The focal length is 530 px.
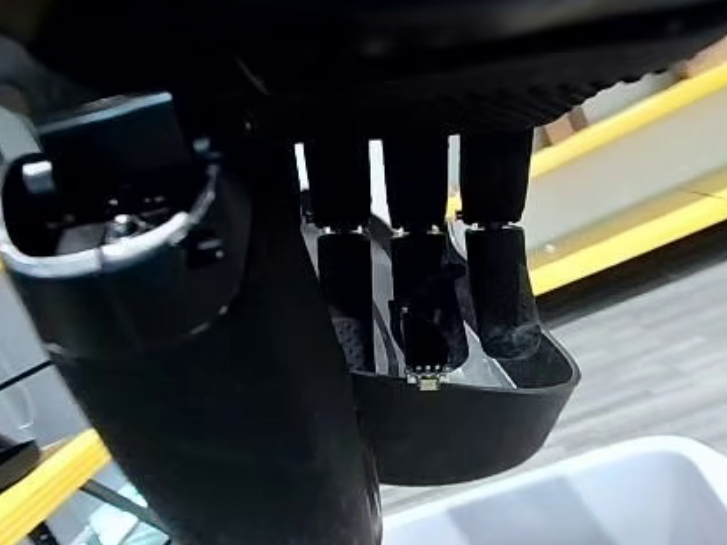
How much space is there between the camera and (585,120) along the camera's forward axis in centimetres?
173.1

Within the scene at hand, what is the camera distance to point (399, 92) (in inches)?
2.38

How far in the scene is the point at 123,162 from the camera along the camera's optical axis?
2.28 inches

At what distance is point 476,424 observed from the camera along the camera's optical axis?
4.47 inches

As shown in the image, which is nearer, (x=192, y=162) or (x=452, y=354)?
(x=192, y=162)

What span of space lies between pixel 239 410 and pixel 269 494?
0.057 ft

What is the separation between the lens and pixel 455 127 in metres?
0.079

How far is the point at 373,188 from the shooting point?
13.6cm

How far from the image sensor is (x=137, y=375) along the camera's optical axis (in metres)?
0.064

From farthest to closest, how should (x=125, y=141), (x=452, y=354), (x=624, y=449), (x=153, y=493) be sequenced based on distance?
(x=624, y=449)
(x=452, y=354)
(x=153, y=493)
(x=125, y=141)

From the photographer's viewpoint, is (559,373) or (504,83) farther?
(559,373)

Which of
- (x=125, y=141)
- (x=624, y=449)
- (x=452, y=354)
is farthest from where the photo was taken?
(x=624, y=449)

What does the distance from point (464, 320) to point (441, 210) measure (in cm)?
2.8

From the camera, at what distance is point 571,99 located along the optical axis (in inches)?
2.86

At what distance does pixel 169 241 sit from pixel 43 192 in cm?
1.7

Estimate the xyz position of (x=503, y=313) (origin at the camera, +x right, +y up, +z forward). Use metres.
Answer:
(0.034, -0.010, 0.129)

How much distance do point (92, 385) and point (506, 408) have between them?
81 millimetres

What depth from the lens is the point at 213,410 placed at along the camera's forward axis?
0.228 feet

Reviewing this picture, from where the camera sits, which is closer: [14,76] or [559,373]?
[14,76]

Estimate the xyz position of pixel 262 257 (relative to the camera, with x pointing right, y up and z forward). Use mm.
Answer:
(-13, 2, 65)

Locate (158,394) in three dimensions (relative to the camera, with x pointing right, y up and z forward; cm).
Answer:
(-2.6, -1.5, 6.6)

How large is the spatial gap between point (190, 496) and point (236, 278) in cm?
3.7
